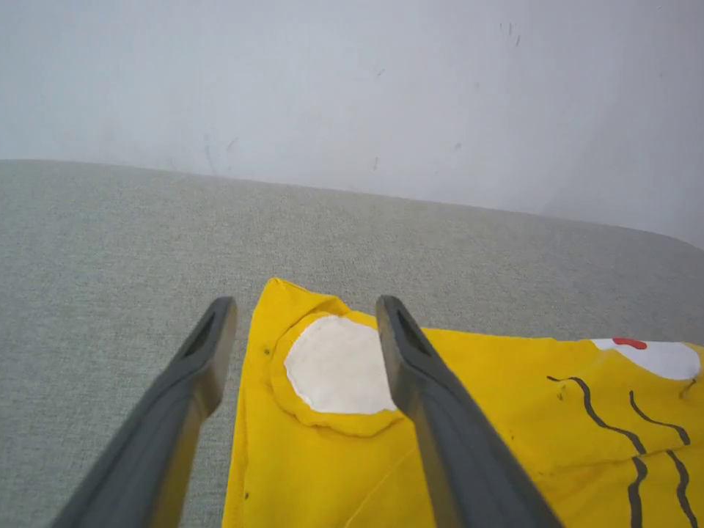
[request] Determine whether the surface at (436, 255) is located at a distance greater than 67 centimeters from the camera. Answer yes or no.
[reply] No.
[request] In terms of distance from the camera, does the surface at (383, 185) exceed the surface at (75, 295)? Answer yes or no.
[reply] Yes.
[request] I'd like to know the distance between the surface at (436, 255) and the surface at (96, 439). (in centimeters)
[reply] Around 30 centimeters, point to point.
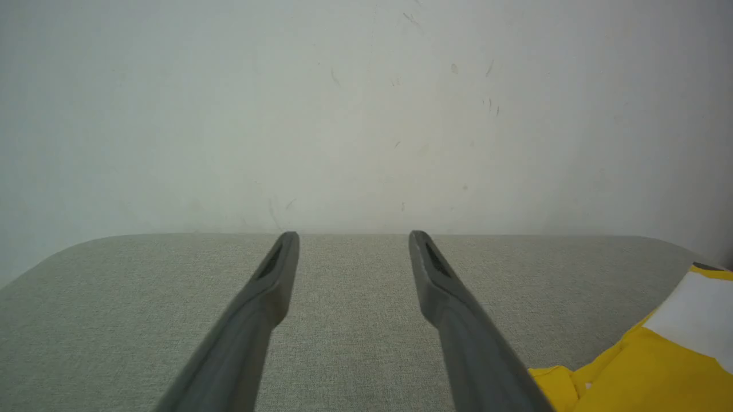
[request] Determine whether the surface at (89, 203) is located at a distance greater than 35 centimeters from the camera. Answer yes or no.
[reply] Yes.
[request] In terms of distance from the camera, does the surface at (78, 272) exceed the surface at (500, 147)? Answer yes or no.
[reply] No.
[request] I'd like to know the distance between the surface at (89, 203) and the surface at (483, 394). (in centimeters)
[reply] Around 75 centimeters, point to point.
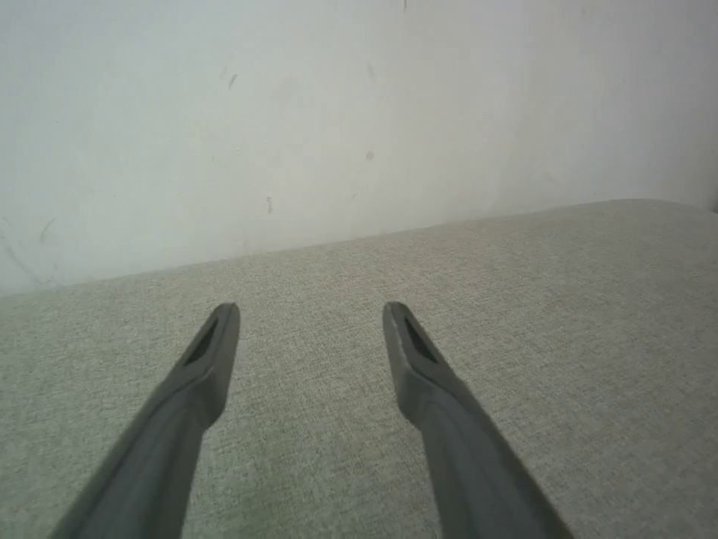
[request] Determine whether the surface at (78, 159) is located at a distance greater than 17 centimeters from the camera. Answer yes or no.
[reply] Yes.
[request] In terms of distance from the camera, does the surface at (404, 101) exceed the surface at (258, 41)? Answer yes or no.
[reply] Yes.
[request] I'd like to know the distance between the surface at (258, 41) and the surface at (427, 166). (in centimeters)
[reply] Around 25 centimeters, point to point.
